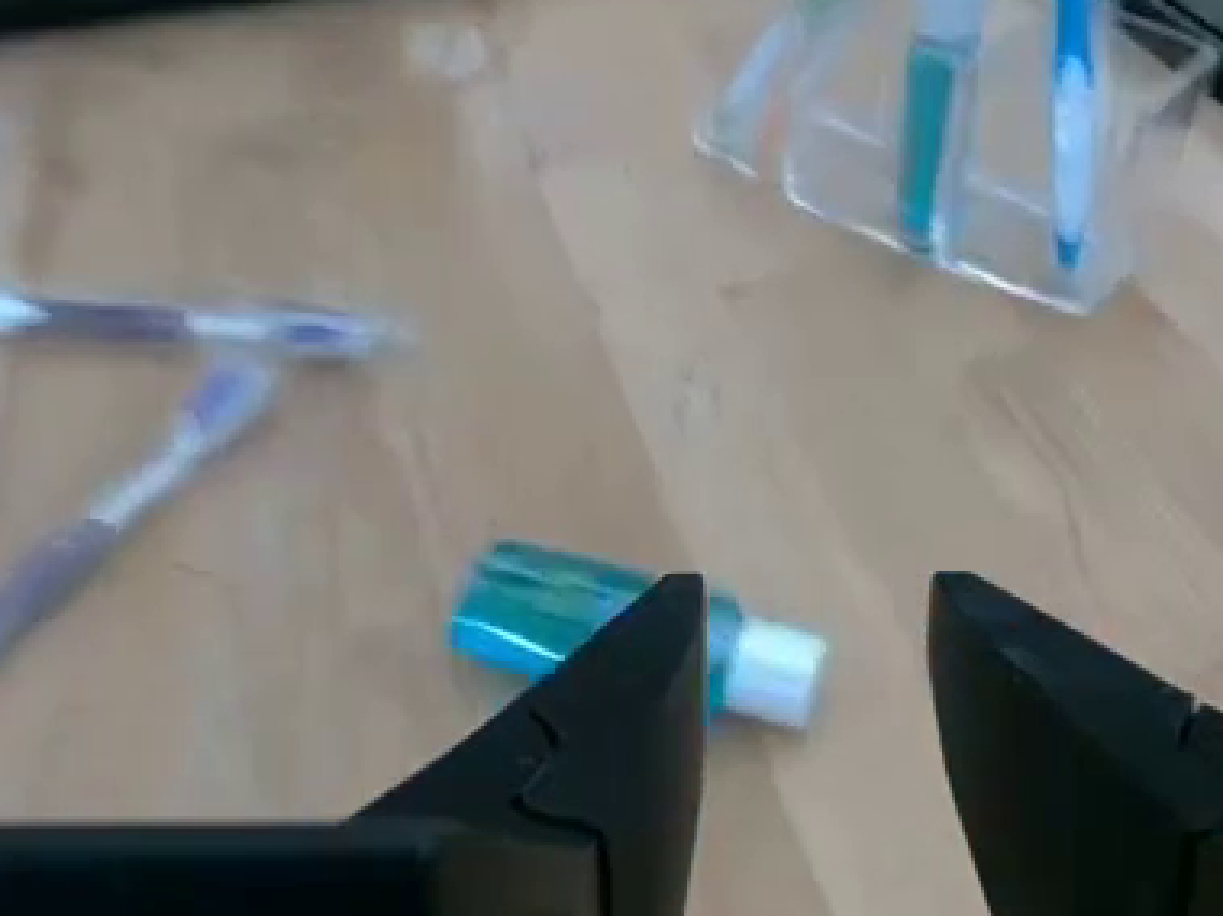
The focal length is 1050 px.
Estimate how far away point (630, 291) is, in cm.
37.1
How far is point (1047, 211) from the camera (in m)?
0.393
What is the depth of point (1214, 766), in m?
0.065
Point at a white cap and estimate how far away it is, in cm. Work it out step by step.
Pixel: (779, 653)
Endpoints: (762, 720), (785, 626)
Apparent span = √((785 − 762)² + (720 − 626)²) = 97 px
Physical span ≈ 2.2 cm
Distance = focal length × physical span / apparent span = 1050 × 2.2 / 97 = 23.8 cm
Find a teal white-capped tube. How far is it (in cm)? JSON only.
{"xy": [943, 59], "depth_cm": 33.6}
